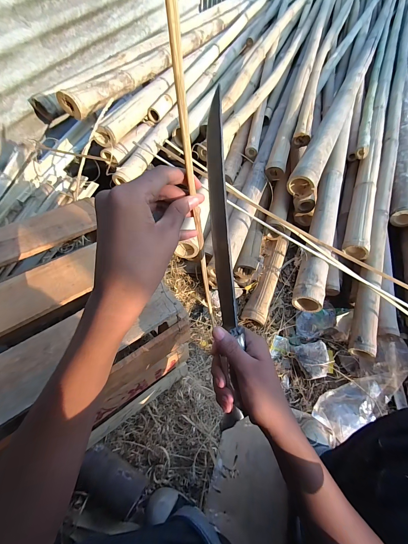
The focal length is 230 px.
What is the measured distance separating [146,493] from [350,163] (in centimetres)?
139.6

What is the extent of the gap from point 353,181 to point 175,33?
1.10 m

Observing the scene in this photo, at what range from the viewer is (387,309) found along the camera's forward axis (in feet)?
2.10

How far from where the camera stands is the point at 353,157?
1014mm

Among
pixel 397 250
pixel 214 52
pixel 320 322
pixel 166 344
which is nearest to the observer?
pixel 166 344

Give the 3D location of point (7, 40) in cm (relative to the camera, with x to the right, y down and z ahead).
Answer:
(-59.0, -70.4, 77.0)

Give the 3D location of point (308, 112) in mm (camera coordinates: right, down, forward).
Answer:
(388, -582, 838)

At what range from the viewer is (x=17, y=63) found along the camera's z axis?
0.81 meters

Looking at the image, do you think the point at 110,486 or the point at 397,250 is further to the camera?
the point at 397,250

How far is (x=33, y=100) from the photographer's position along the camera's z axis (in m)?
0.85

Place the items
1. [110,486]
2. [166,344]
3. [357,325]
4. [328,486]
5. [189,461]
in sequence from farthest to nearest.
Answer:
[357,325] > [189,461] > [110,486] > [166,344] > [328,486]

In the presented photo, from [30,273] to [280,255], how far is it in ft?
2.37

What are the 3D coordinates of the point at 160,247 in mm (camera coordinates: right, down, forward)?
(-34, -20, 196)

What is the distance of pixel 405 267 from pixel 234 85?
0.96 metres

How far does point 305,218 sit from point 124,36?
45.12 inches

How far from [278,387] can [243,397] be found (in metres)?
0.04

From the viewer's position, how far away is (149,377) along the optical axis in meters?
0.47

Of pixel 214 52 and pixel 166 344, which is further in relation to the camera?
pixel 214 52

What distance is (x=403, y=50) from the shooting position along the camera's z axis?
1598mm

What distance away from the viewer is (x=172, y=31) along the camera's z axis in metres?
0.14

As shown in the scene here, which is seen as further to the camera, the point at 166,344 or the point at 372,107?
the point at 372,107

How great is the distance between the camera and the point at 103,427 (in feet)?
1.62

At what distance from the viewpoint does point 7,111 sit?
0.81m
